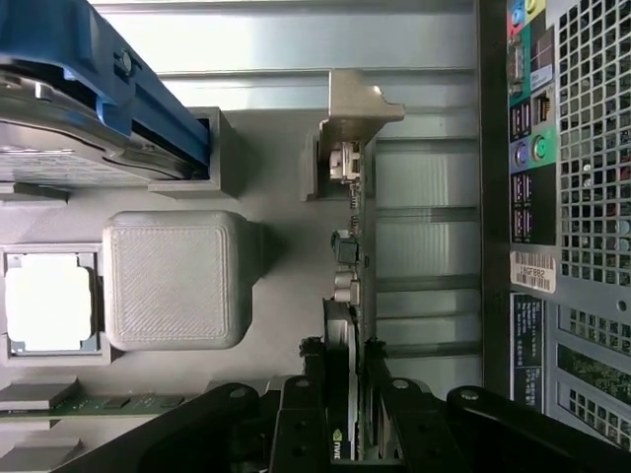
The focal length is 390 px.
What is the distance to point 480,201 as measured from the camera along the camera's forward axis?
0.210m

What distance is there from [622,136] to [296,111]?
0.489 feet

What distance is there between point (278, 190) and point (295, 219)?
1.8 centimetres

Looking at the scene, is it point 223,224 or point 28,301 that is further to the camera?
point 28,301

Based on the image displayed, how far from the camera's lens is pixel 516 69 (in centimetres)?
19.3

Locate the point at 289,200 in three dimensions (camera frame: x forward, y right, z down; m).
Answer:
(0.218, -0.014, -0.023)

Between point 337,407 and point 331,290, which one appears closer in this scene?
point 337,407

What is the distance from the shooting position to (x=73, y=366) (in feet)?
0.706

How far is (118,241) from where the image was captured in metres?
0.076

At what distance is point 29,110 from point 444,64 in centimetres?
20.8

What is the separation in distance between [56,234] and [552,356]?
0.280 metres

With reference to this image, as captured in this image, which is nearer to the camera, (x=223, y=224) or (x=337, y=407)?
(x=223, y=224)

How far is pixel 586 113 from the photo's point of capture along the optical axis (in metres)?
0.152

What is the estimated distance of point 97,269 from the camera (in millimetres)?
207

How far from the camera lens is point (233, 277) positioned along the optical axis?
0.078 meters

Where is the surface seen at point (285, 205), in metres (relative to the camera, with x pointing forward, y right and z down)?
(0.218, -0.016, -0.020)

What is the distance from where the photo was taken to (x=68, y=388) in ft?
0.688
